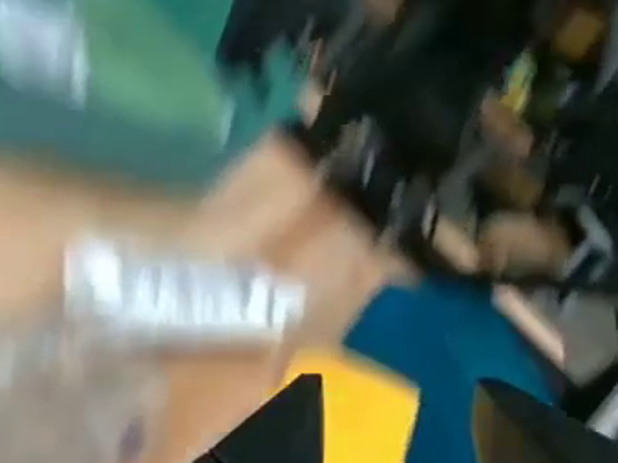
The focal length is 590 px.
What is the projected distance from the fingertips to the yellow cloth seen at [370, 396] along the approach direction?
A) 0.172 metres B) 0.275 metres C) 0.439 metres

B

